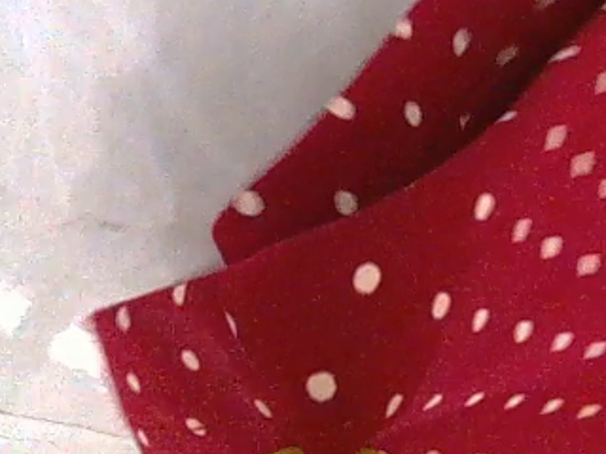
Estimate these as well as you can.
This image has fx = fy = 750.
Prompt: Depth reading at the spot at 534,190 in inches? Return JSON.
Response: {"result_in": 5.8}

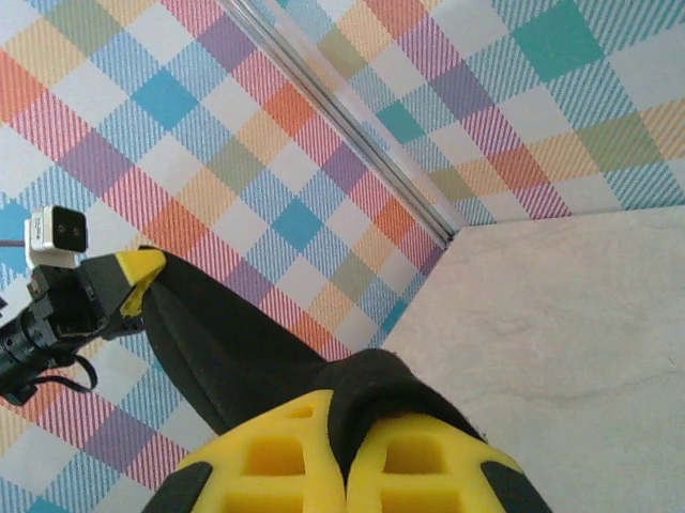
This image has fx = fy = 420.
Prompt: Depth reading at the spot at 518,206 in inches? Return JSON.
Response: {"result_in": 32.6}

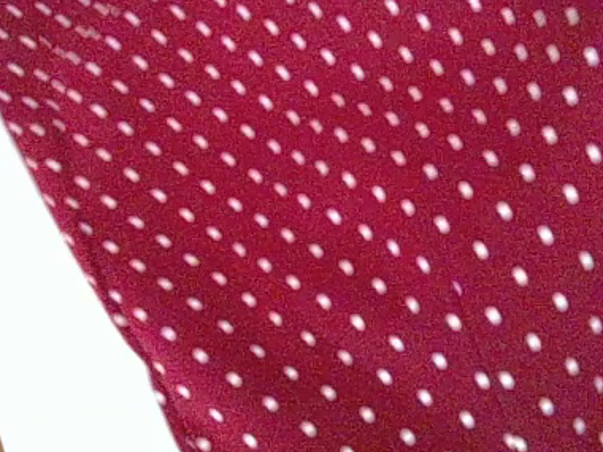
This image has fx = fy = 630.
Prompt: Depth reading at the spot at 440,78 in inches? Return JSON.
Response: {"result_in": 8.4}

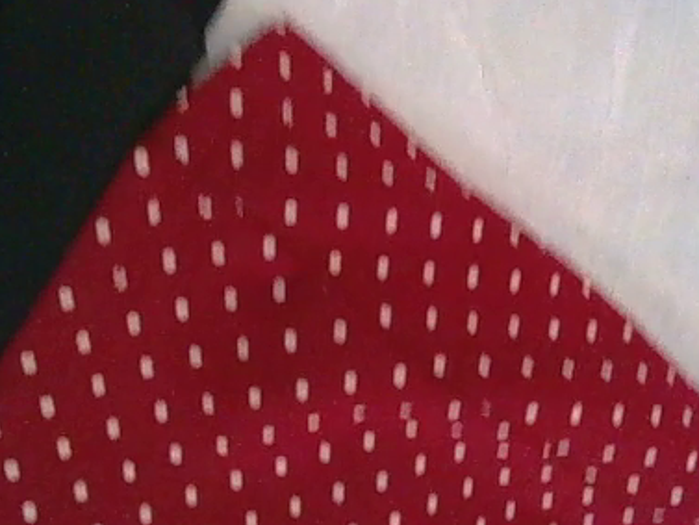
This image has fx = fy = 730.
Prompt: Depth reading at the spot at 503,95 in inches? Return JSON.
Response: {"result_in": 8.5}

